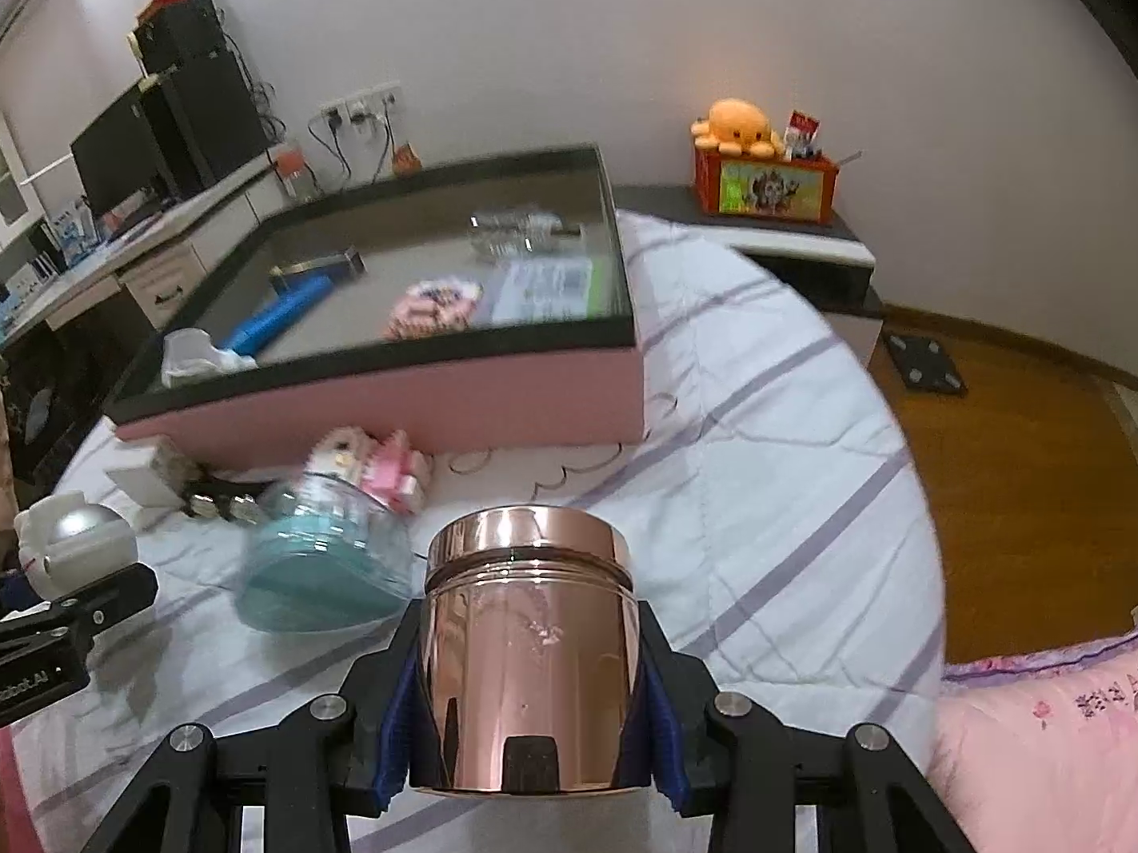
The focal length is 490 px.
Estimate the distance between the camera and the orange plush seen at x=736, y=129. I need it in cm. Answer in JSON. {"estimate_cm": 76.2}
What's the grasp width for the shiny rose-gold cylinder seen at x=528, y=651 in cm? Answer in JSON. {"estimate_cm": 4.2}
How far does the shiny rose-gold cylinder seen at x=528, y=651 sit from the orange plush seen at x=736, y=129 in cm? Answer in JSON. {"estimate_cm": 113.6}
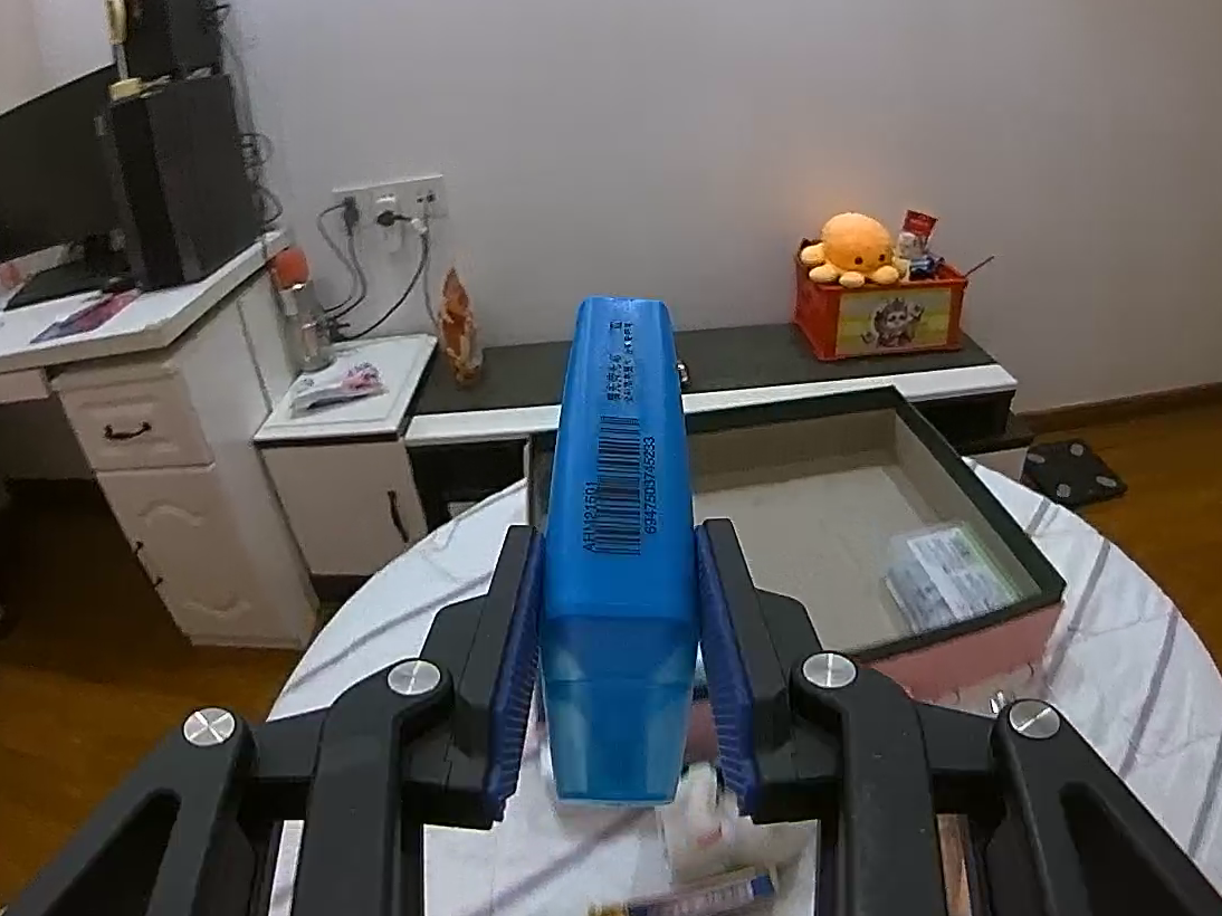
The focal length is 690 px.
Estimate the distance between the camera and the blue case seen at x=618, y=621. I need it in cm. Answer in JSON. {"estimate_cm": 9.6}
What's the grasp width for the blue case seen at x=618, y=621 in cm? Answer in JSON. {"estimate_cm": 2.3}
